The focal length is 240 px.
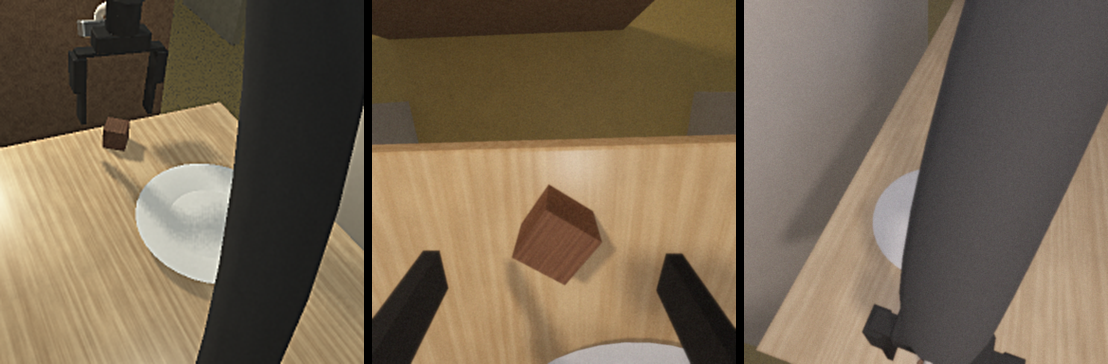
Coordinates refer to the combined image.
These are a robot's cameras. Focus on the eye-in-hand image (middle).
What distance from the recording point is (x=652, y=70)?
965mm

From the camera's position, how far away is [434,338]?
0.22 metres

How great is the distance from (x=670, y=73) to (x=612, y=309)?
1035 mm

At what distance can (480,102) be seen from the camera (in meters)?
1.02

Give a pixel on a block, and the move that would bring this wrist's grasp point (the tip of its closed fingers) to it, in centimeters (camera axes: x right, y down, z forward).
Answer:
(557, 236), offset (0.3, -1.3, 1.6)

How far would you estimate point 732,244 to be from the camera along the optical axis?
0.17m

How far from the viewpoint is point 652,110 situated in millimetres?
1022

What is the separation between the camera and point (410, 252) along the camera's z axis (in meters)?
0.18

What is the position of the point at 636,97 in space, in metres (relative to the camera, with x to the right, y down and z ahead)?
(0.350, -0.358, 1.003)

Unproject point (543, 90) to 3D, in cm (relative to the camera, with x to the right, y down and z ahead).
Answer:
(-4.5, -38.7, 99.9)

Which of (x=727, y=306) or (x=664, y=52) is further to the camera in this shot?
(x=664, y=52)

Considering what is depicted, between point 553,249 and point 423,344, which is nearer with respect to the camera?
point 553,249

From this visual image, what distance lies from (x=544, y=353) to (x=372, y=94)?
1.23 m

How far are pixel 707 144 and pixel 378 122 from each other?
3.373ft

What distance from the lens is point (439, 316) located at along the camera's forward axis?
0.21 meters

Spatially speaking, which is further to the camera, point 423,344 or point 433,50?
point 433,50

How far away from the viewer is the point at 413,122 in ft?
3.46

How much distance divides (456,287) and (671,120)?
1.09 m
